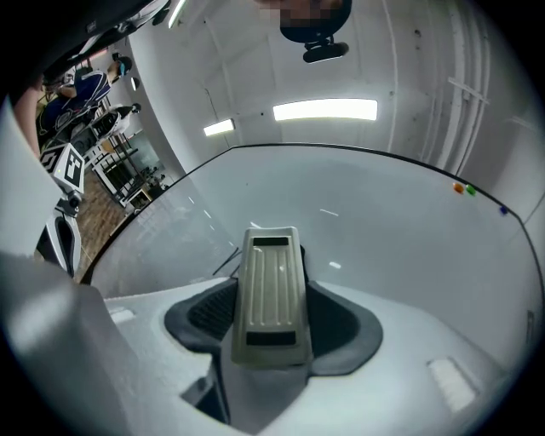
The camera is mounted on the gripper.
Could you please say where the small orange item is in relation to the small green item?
The small orange item is next to the small green one, just to its left, near the edge of the board.
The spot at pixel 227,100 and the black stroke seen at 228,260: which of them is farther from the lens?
The spot at pixel 227,100
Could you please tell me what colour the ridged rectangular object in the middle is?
The ridged rectangular object is a greyish beige with black patches at its ends.
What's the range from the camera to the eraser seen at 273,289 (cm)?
8.7 cm
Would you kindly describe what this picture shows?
A wide-angle view shows a gripper with black fingers holding a ridged, eraser-like block in front of a large white board, with ceiling lights above and a wooden floor and equipment to the left.
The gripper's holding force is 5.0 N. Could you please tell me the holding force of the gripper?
5.0 N
